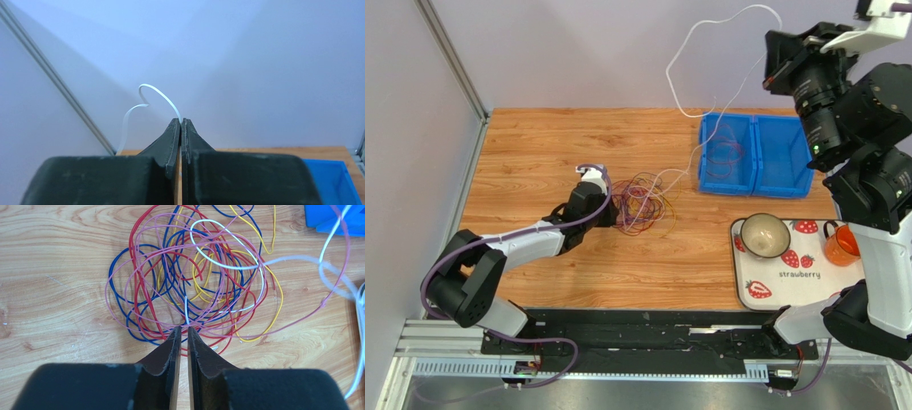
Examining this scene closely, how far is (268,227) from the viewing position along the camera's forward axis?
261 mm

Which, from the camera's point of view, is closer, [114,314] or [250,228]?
[114,314]

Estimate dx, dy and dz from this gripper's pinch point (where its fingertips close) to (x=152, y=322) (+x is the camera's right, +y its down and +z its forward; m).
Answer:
(-0.034, -0.005, 0.052)

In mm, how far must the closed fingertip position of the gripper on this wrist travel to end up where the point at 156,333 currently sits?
59

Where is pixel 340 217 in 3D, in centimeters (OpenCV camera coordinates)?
(19.7, -11.6, 23.3)

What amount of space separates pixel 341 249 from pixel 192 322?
0.30m

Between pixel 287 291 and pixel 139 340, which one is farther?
pixel 287 291

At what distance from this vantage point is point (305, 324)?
28.0 centimetres

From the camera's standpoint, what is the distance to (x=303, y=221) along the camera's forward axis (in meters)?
0.28

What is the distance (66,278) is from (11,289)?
0.04 m

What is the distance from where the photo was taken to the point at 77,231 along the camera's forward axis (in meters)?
0.18

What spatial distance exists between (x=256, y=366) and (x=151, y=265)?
188 millimetres

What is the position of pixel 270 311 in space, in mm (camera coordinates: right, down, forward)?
(119, 3, 257)

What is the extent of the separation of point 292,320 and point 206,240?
6.81 inches

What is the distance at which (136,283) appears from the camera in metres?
0.20

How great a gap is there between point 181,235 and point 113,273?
88 millimetres

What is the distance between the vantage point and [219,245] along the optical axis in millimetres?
223

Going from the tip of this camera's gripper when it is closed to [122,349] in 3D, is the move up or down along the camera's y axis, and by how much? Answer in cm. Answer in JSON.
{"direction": "down", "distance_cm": 2.3}

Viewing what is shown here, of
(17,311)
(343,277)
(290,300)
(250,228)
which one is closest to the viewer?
(17,311)

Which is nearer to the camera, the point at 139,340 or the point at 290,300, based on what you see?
the point at 139,340

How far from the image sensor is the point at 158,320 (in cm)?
20.1

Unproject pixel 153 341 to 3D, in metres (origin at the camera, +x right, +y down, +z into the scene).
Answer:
(-0.034, 0.035, 0.200)

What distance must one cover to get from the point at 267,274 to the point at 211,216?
10.8 cm

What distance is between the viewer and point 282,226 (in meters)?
0.27

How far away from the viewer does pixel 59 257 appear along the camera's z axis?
17.3 cm

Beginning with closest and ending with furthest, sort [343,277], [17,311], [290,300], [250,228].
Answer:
[17,311] < [250,228] < [290,300] < [343,277]

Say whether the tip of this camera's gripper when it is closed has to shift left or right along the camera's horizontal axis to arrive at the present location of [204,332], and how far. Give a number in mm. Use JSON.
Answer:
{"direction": "right", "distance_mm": 24}
